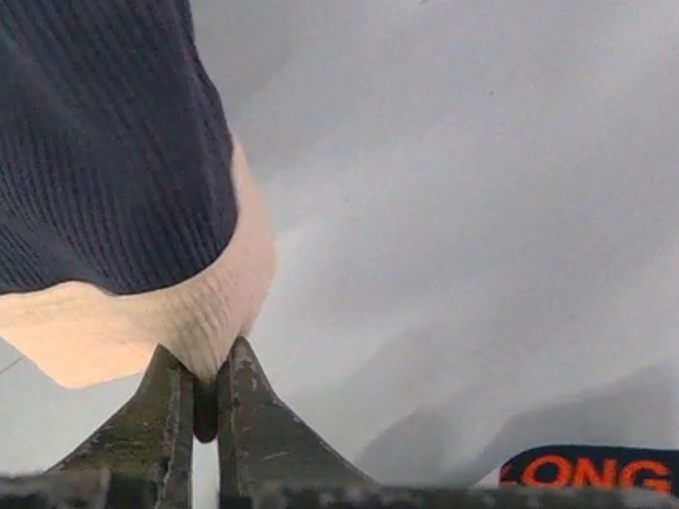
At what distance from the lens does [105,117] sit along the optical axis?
0.385 feet

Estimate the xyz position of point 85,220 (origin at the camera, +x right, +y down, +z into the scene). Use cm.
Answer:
(-4.6, -0.6, 12.6)

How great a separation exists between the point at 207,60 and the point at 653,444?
29.1 cm

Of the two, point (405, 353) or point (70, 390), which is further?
point (405, 353)

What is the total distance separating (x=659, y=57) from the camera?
0.349 metres

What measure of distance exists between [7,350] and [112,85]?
4.65 inches

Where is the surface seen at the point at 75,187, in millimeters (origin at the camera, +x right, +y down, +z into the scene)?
(-48, -12, 124)

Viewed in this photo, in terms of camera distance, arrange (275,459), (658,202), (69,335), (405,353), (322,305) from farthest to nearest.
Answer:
1. (658,202)
2. (405,353)
3. (322,305)
4. (69,335)
5. (275,459)

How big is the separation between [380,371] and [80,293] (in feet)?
0.527

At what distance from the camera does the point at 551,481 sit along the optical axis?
30.5 cm

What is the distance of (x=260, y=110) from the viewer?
0.240 meters

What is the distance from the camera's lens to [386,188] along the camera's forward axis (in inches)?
10.73

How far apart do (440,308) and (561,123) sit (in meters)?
0.095

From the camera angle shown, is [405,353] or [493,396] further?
[493,396]

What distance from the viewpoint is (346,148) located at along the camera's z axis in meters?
0.261

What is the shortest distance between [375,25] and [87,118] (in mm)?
165

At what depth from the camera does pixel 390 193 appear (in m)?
0.274

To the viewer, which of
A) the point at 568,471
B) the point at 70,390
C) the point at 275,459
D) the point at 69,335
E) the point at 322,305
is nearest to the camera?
the point at 275,459

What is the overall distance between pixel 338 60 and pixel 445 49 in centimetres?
4.8

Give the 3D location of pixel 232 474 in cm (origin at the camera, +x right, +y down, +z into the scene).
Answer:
(-1.2, 2.5, 7.8)

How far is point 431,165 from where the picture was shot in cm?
28.3

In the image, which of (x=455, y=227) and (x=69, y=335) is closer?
(x=69, y=335)

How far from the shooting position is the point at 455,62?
28.4cm
